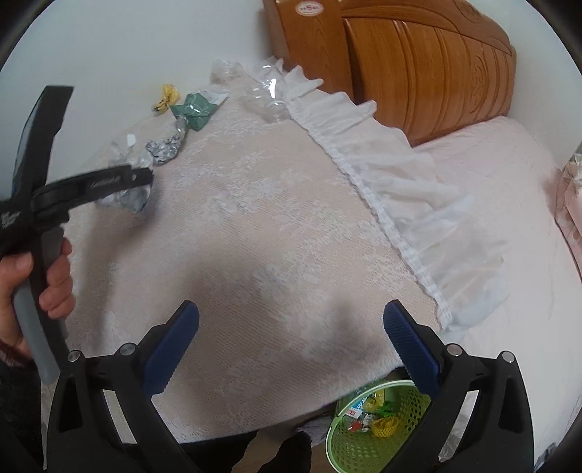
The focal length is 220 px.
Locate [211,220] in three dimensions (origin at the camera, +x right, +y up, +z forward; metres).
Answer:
(-0.079, 0.019, 0.215)

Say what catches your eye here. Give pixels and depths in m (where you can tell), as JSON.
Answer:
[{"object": "bag", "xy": [127, 198], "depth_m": 0.176}, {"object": "pink bed", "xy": [509, 189]}, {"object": "green mesh basket", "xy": [346, 440]}, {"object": "wooden headboard", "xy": [418, 55]}]

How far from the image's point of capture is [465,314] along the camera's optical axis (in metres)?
0.136

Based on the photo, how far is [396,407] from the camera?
48.2 cm

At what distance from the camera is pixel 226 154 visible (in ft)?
0.857

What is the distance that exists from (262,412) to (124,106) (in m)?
0.594

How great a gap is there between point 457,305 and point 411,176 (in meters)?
0.124

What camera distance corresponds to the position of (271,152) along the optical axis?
247mm

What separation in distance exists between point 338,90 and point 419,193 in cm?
37.7

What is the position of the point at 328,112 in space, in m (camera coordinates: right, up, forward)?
(0.051, 0.170, 0.264)

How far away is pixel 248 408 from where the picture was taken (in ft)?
0.433

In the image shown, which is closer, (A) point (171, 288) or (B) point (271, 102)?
(A) point (171, 288)

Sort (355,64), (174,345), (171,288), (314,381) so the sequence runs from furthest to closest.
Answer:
1. (355,64)
2. (171,288)
3. (314,381)
4. (174,345)

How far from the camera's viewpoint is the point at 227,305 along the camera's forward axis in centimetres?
17.3

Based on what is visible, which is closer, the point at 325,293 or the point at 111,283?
the point at 325,293

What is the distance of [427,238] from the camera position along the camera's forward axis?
16.3cm

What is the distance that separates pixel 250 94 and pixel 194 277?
0.329 metres

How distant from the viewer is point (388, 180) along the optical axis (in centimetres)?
19.1
